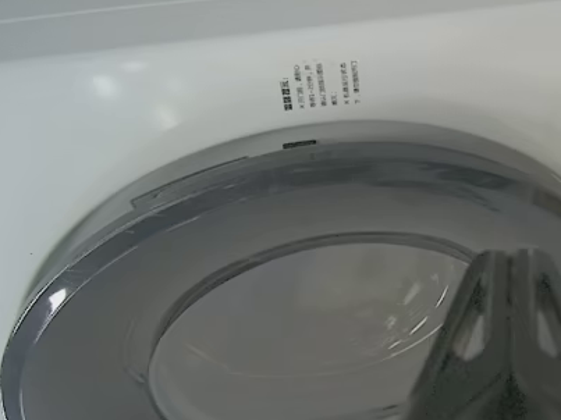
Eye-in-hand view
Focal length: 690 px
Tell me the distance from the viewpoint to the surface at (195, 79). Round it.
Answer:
I'd say 0.43 metres.
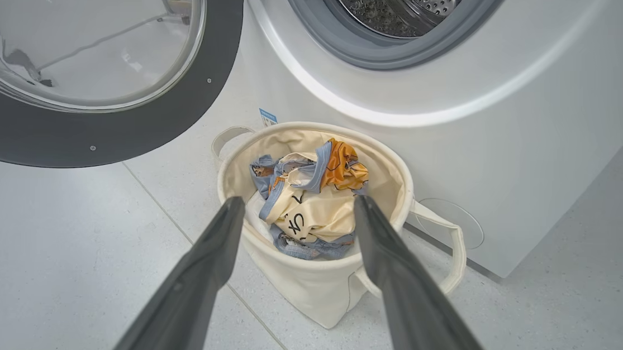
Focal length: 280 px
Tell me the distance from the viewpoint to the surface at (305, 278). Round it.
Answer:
I'd say 0.33 metres.
